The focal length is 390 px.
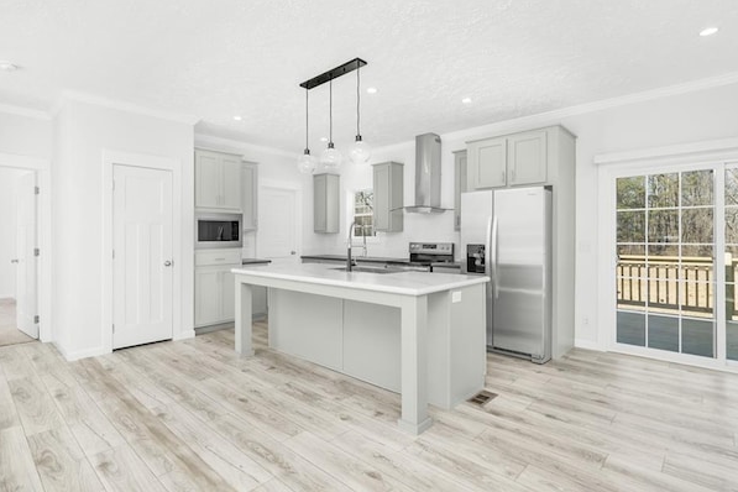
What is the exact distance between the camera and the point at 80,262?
3.95 meters

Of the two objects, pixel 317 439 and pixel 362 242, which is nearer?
pixel 317 439

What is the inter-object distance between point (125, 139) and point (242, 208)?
1.79 m

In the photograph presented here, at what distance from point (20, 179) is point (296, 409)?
4851mm

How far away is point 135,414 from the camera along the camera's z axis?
2.70 meters

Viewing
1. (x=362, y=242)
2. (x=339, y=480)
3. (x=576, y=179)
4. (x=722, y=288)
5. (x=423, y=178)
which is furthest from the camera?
(x=362, y=242)

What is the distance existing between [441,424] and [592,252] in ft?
9.18

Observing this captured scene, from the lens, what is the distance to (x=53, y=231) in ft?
14.4

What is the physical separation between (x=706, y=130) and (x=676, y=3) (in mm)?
1790

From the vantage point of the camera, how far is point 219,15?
2498 millimetres

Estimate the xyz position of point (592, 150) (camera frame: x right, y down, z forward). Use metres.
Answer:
(2.41, -1.03, 4.19)

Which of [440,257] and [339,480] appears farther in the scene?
[440,257]

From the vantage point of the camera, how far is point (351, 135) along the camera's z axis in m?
5.52

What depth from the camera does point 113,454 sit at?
2.22m

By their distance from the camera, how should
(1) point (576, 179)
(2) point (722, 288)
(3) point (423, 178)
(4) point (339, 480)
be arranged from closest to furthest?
(4) point (339, 480) → (2) point (722, 288) → (1) point (576, 179) → (3) point (423, 178)

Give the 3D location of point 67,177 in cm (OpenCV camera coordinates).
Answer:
(-300, -69, 393)

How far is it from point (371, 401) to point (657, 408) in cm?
203

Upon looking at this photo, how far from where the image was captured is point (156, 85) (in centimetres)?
368

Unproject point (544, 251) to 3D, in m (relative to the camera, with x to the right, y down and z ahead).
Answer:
(1.73, 0.05, 3.84)

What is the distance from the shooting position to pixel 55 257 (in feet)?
14.3

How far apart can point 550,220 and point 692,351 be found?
1794 millimetres

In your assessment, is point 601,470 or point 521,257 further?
point 521,257

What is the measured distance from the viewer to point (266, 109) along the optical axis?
4.41 m
